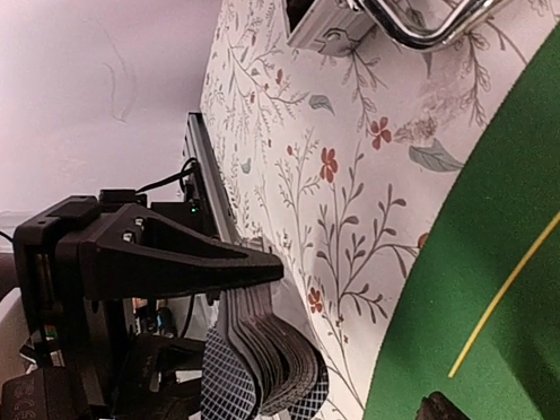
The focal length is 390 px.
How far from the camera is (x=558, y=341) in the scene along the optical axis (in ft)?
0.27

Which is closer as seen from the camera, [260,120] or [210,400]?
[210,400]

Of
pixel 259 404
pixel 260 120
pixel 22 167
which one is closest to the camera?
pixel 259 404

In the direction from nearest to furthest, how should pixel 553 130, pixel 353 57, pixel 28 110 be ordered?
pixel 553 130, pixel 353 57, pixel 28 110

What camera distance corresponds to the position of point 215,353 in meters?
0.13

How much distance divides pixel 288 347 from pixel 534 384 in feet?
0.26

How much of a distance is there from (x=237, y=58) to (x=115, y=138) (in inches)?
12.67

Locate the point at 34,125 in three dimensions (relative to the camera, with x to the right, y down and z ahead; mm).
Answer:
(-395, -136, 524)

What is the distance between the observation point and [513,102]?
0.10 m

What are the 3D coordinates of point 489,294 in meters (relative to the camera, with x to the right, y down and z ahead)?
(0.065, 0.026, 0.106)

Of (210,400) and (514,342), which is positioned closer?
(514,342)

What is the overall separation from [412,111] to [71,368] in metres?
0.17

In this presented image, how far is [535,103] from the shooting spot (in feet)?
0.30

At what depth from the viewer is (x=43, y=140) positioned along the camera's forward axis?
54.5 centimetres

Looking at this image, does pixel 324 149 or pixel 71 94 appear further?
pixel 71 94

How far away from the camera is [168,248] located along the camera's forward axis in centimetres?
16.5

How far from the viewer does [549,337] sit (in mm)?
85

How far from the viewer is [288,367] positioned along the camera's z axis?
0.401 ft

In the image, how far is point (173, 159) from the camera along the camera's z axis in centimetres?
65.3

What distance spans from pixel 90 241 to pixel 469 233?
0.13 meters

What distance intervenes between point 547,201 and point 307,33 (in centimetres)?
12.5

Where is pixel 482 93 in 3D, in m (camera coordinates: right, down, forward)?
(0.066, -0.039, 0.111)

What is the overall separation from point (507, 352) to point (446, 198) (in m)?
0.06
